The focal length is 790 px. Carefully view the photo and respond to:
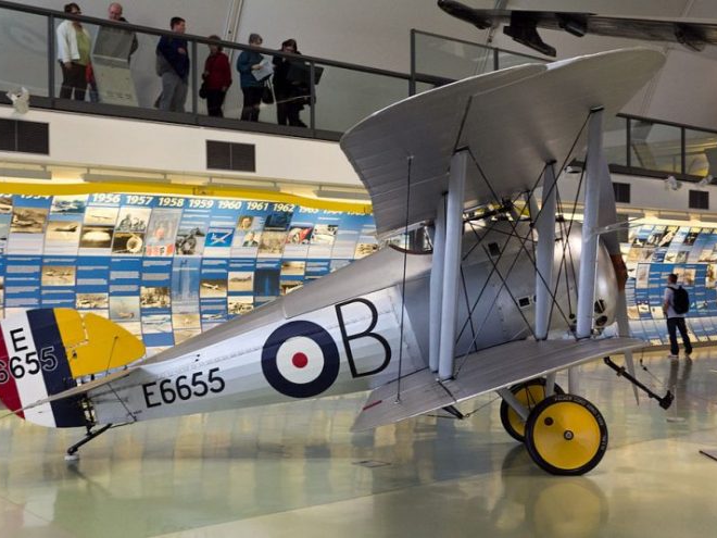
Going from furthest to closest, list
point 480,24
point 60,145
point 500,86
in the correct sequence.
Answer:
1. point 480,24
2. point 60,145
3. point 500,86

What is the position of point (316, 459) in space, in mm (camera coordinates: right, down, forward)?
(-319, 1452, 6070)

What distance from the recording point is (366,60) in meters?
13.5

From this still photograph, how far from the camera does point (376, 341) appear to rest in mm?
5789

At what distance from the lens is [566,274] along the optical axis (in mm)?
5860

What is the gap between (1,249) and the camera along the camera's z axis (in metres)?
8.29

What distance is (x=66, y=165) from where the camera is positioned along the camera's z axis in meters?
7.72

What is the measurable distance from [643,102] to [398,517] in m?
14.6

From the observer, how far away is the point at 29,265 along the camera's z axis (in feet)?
27.9

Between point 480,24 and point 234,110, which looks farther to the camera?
point 480,24

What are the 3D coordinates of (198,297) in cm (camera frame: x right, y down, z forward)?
(-194, 34, 962)

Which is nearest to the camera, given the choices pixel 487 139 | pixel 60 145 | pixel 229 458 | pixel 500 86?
pixel 500 86

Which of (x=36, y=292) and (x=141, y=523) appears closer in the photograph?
(x=141, y=523)

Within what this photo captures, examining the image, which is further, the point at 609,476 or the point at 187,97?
the point at 187,97

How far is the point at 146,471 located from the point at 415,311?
2.24m

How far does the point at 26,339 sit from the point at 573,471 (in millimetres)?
3953

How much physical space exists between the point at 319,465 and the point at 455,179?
2.37 m

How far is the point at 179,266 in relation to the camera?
944 cm

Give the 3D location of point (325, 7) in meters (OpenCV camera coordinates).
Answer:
(-0.54, -4.25, 12.90)

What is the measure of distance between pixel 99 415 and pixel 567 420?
331 centimetres

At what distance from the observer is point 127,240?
353 inches

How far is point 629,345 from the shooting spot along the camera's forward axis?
15.5ft

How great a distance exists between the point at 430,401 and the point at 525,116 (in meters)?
1.82
